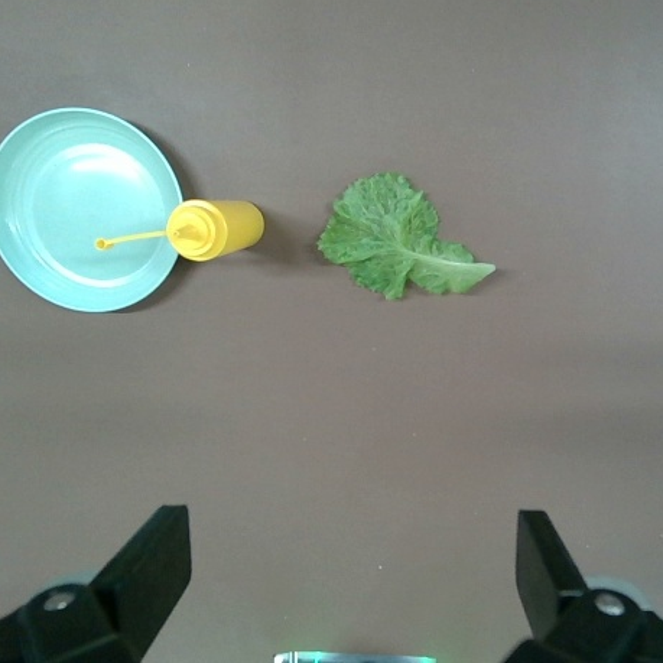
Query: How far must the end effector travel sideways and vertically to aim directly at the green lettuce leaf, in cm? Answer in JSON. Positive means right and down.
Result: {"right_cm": 0.0, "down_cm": -9.8}
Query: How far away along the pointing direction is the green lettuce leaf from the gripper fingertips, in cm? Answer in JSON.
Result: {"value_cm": 40.8}
